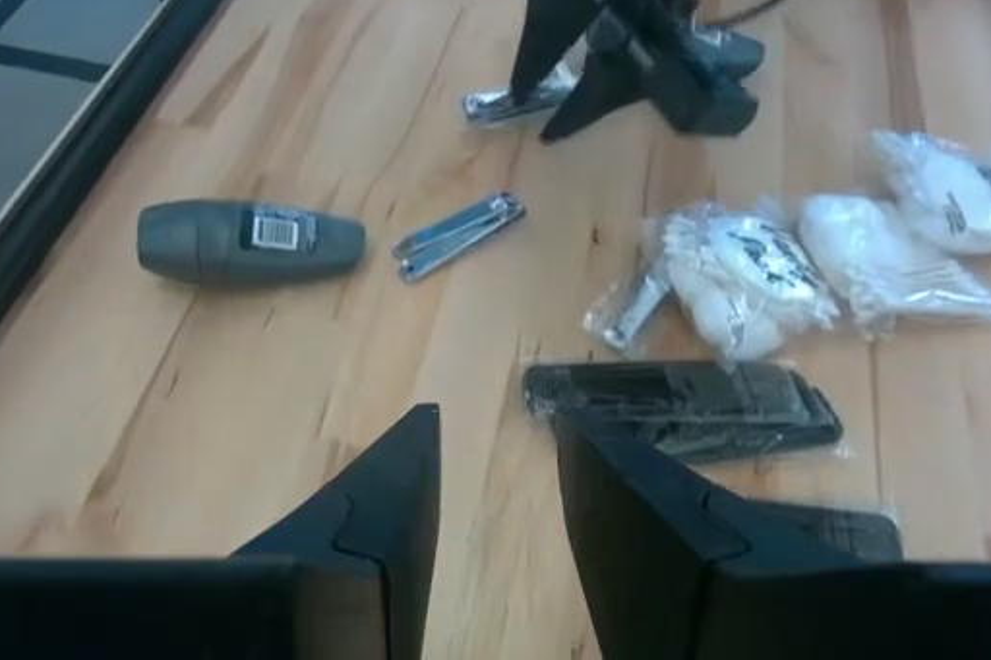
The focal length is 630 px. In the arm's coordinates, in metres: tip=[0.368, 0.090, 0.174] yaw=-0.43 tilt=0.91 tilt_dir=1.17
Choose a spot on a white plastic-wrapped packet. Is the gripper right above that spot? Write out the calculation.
White plastic-wrapped packet: at (978, 206)
Going straight down, the gripper lands at: (497, 592)
Error right in the picture: about 0.254 m
Error up in the picture: about 0.175 m
Picture right, in the arm's axes = (cos(yaw), sin(yaw)) = (cos(-0.43), sin(-0.43)) = (0.909, -0.417)
Picture up, in the arm's axes = (-sin(yaw), cos(yaw)) = (0.417, 0.909)
Move = error right * picture right + error up * picture up = 0.254 * (0.909, -0.417) + 0.175 * (0.417, 0.909) = (0.304, 0.053) m
Target = tip + move = (0.368, 0.090) + (0.304, 0.053) = (0.672, 0.143) m
Length of the move = sqrt(0.304^2 + 0.053^2) = 0.309 m
Lined up (within 0.02 m)? 0.309 >= 0.02, so no
